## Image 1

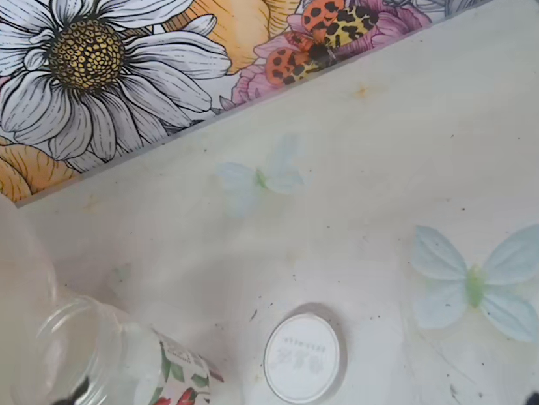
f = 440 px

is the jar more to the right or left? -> left
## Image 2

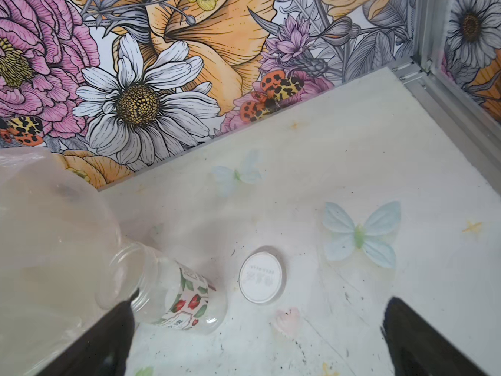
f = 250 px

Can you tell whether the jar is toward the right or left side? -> left
